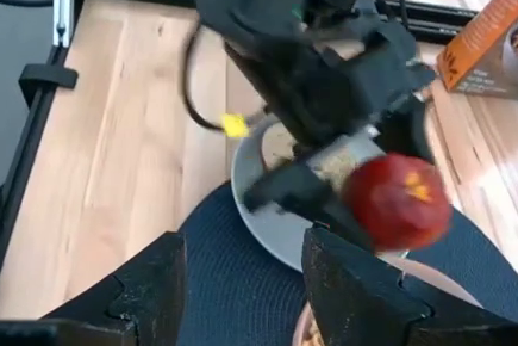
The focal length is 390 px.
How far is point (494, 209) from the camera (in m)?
0.442
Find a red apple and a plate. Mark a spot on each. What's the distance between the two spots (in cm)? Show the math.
Red apple: pixel (394, 193), depth: about 28.1 cm
Plate: pixel (278, 228), depth: about 36.4 cm
Offset across the image: about 8.1 cm
Depth offset = 36.4 - 28.1 = 8.3 cm
Distance = sqrt(offset across the image^2 + depth offset^2) = sqrt(8.1^2 + 8.3^2) = 11.6 cm
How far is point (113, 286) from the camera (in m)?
0.068
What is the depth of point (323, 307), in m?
0.091
